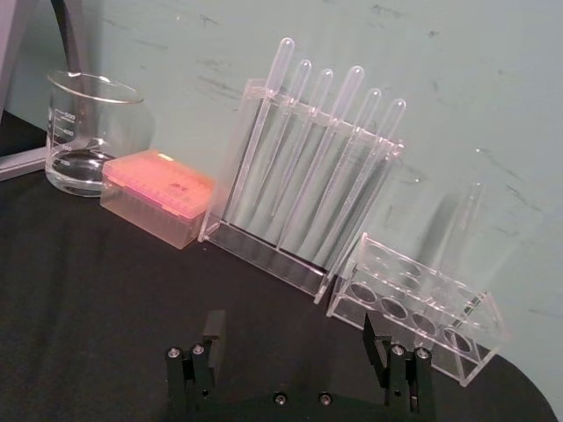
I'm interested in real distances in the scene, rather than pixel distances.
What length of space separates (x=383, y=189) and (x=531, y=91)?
15.9cm

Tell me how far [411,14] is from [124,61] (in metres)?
0.330

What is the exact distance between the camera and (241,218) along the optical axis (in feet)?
1.459

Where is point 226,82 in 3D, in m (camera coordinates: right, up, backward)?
(-0.060, 0.148, -0.395)

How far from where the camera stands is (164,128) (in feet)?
1.440

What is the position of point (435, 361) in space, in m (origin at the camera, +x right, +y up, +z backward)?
(0.161, -0.156, -0.355)

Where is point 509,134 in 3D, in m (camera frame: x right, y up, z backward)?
(0.220, 0.074, -0.327)

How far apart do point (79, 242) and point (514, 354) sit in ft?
1.627

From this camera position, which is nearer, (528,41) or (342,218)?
(528,41)

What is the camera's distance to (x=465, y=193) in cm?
36.0

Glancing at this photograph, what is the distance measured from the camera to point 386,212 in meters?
0.393

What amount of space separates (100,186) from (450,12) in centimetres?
39.5

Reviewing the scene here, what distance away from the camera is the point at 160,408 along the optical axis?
0.228 m

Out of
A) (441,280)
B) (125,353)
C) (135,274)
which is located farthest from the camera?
(441,280)

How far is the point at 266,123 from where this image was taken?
0.387 m

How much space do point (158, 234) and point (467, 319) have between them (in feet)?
1.175

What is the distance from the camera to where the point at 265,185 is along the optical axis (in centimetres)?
41.9

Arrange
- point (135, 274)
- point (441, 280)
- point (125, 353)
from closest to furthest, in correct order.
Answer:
1. point (125, 353)
2. point (135, 274)
3. point (441, 280)

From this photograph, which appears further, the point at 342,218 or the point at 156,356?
the point at 342,218

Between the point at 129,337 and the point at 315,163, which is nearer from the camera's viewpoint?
the point at 129,337

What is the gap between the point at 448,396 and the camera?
326 millimetres

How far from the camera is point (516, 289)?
1.242 feet

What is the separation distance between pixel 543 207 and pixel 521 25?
171mm
